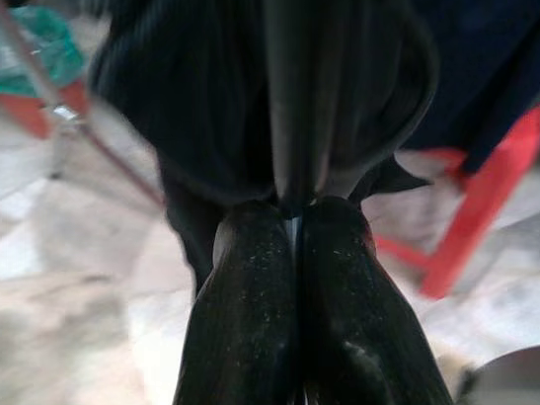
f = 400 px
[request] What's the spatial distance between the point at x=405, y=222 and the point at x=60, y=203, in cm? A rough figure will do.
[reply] 86 cm
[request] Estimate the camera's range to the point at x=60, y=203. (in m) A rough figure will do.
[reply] 0.99 m
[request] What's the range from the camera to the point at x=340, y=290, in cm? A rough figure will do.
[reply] 6 cm
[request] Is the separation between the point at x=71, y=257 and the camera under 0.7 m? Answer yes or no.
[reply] no
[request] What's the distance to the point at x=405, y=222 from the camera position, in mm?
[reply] 980 mm
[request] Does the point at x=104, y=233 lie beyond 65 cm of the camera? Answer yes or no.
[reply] yes
